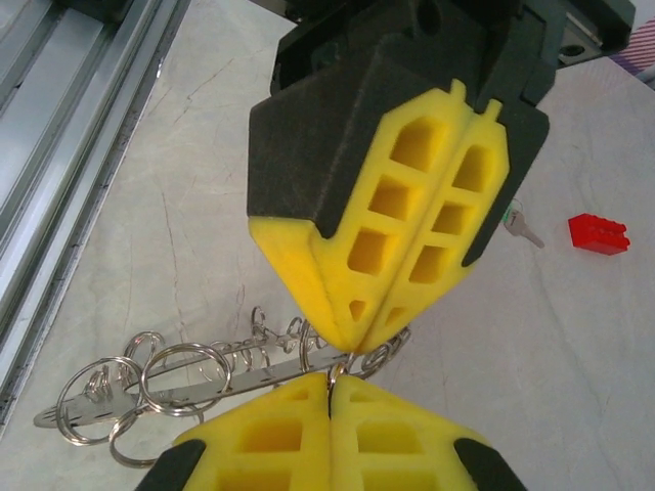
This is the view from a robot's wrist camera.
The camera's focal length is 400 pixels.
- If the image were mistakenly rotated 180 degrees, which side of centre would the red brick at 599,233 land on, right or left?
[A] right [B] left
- [B] left
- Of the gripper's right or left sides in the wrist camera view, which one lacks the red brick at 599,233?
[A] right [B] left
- [B] left
